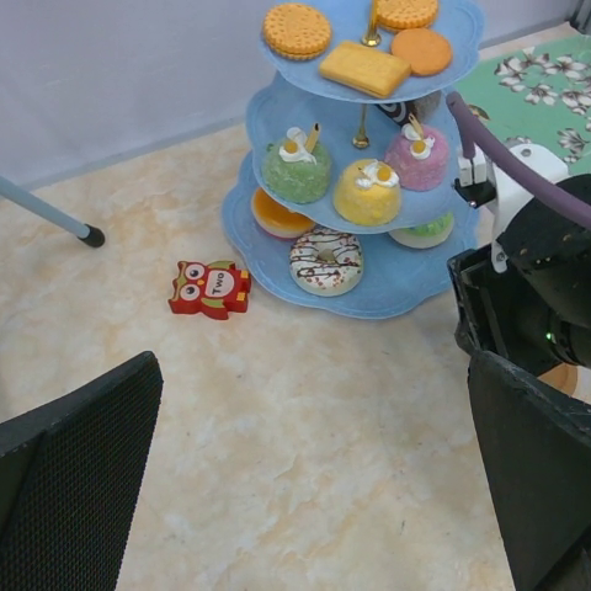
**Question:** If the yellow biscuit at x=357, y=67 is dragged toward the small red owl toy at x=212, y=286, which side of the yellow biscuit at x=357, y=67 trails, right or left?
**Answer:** right

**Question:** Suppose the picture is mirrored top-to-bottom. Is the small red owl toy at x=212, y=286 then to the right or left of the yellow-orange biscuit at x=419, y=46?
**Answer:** left

